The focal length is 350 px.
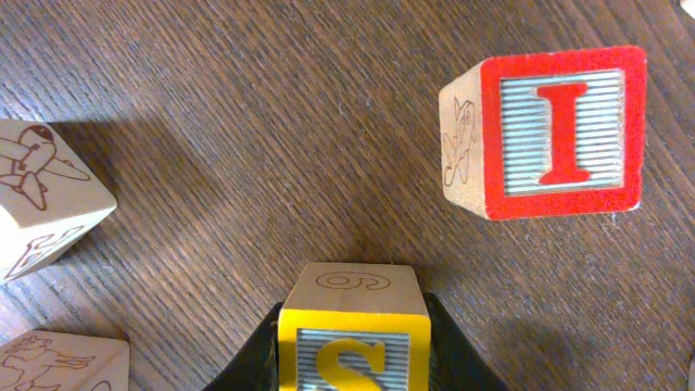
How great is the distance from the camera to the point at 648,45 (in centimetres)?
9.5

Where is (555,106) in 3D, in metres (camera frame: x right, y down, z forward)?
(0.039, -0.017, 0.066)

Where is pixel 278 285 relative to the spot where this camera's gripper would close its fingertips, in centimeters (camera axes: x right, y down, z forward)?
(-1.9, -0.8, 0.8)

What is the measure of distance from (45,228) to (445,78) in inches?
4.06

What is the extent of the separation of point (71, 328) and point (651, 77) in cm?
18.2

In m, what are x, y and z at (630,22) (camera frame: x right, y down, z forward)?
(0.077, -0.047, 0.095)

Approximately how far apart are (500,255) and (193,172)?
91 mm

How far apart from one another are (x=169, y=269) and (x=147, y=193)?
23 mm

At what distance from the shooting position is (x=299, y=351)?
0.238 feet

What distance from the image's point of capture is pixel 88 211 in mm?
87

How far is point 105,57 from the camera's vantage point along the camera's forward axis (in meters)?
0.096

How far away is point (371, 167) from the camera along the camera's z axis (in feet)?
0.327

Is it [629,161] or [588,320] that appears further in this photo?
[588,320]

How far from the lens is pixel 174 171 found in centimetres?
10.0

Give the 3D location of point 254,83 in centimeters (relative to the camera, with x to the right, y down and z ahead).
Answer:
(-2.6, -3.1, 9.7)

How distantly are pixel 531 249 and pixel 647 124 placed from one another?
0.155 ft

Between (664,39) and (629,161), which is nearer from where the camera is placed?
(629,161)

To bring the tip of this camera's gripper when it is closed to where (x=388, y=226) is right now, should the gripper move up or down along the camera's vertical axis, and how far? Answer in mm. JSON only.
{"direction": "up", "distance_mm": 25}

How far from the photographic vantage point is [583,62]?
65mm

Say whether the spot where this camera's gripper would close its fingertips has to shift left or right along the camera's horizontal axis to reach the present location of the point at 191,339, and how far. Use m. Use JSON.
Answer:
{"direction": "left", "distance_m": 0.046}

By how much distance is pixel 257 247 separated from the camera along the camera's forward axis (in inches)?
4.02

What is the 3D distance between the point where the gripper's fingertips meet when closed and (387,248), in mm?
23

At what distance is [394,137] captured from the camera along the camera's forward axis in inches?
3.88

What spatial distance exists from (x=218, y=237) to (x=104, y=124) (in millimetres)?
45

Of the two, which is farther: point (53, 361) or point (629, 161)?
point (53, 361)
